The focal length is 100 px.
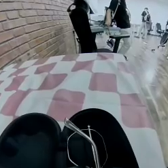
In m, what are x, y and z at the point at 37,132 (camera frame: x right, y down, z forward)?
(-0.062, 0.060, 0.119)

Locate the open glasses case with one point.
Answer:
(21, 149)

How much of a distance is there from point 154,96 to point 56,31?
1472 mm

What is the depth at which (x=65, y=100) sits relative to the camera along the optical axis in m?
0.201

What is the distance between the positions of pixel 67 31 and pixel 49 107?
1.587 meters

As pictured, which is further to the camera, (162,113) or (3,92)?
(162,113)

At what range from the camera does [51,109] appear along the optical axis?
18.3cm

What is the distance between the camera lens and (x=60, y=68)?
0.341 metres

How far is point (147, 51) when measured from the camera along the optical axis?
299.6cm

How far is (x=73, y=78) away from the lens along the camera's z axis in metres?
0.273

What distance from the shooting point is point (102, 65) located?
0.323m

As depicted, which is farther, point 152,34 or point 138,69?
point 152,34

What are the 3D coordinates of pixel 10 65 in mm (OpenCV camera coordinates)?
(-384, -116, 506)

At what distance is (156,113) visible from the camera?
98.0 centimetres

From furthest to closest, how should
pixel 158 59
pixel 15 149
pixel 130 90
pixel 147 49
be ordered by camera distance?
pixel 147 49 > pixel 158 59 > pixel 130 90 > pixel 15 149

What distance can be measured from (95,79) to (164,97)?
1.428 meters

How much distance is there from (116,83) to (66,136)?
17.0cm

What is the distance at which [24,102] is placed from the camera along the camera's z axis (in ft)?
0.692
